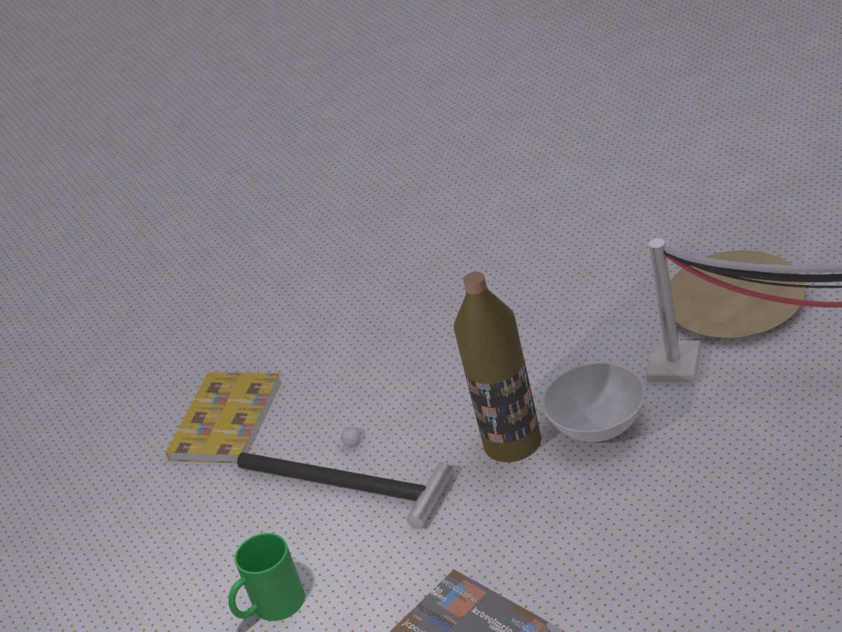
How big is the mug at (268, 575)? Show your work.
True size ~ 12.0 cm
Edges: (264, 619), (272, 533)
Size in the image = sqrt((272 - 264)**2 + (619 - 533)**2) = 86 px
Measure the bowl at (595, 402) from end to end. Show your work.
True size ~ 14.8 cm
Edges: (542, 402), (643, 402)
Size in the image = 643 - 542 = 101 px
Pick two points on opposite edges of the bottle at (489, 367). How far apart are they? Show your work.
True size ~ 8.5 cm
Edges: (465, 373), (523, 359)
Size in the image = sqrt((523 - 465)**2 + (373 - 359)**2) = 60 px
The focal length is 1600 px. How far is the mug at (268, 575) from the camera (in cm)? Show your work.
Depth = focal length * true size / size in the image = 1600 * 12.0 / 86 = 223.3 cm
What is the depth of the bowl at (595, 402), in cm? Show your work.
Depth = focal length * true size / size in the image = 1600 * 14.8 / 101 = 234.5 cm
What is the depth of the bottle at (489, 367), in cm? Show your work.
Depth = focal length * true size / size in the image = 1600 * 8.5 / 60 = 226.7 cm
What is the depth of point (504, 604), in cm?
212.6
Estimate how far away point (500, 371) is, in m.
2.258
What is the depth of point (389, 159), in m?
3.087
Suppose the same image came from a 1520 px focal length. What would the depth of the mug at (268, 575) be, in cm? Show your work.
Depth = focal length * true size / size in the image = 1520 * 12.0 / 86 = 212.1 cm
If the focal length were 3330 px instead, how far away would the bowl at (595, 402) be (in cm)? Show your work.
Depth = focal length * true size / size in the image = 3330 * 14.8 / 101 = 488.0 cm
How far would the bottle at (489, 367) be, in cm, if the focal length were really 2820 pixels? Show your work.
Depth = focal length * true size / size in the image = 2820 * 8.5 / 60 = 399.5 cm
